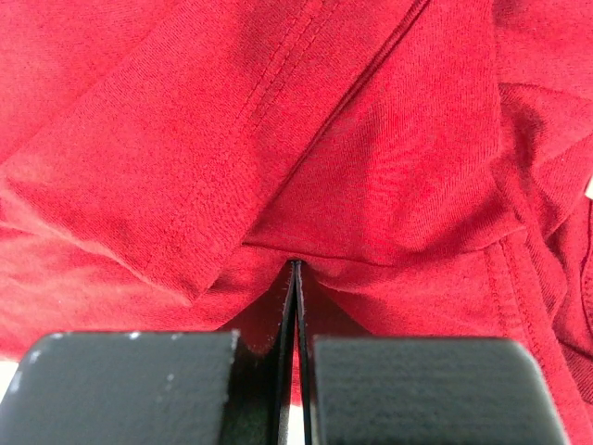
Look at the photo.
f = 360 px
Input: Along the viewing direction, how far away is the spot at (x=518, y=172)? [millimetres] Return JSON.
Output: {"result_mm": 123}
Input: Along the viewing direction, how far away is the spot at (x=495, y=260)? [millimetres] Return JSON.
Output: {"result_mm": 130}
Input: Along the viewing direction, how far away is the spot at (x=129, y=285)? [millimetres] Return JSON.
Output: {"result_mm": 155}
